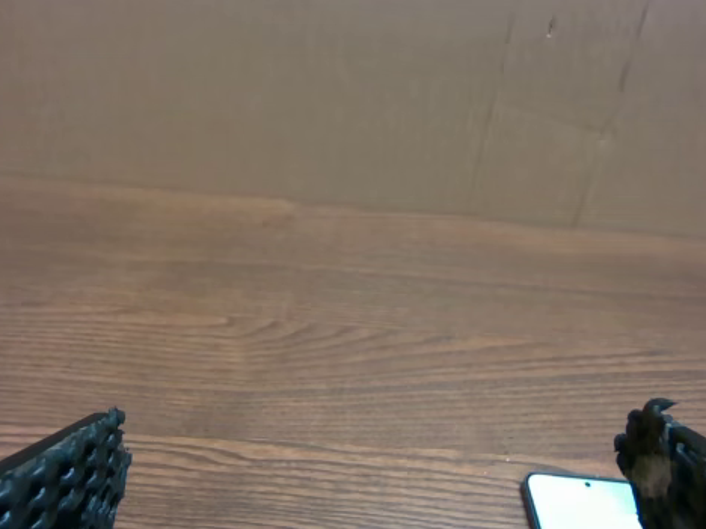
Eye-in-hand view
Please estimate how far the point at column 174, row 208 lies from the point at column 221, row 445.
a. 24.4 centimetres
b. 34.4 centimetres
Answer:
b. 34.4 centimetres
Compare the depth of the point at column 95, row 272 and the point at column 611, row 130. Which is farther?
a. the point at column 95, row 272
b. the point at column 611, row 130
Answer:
b. the point at column 611, row 130
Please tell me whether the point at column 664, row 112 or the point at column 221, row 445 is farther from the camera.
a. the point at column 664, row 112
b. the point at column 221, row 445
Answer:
a. the point at column 664, row 112
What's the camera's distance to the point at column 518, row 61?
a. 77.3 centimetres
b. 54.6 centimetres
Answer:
b. 54.6 centimetres
